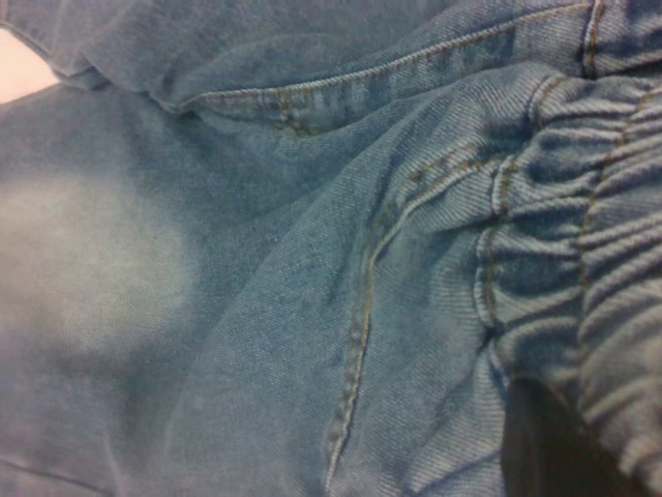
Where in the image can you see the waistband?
(600,258)

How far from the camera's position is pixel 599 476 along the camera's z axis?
0.371 ft

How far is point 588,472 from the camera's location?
0.383 feet
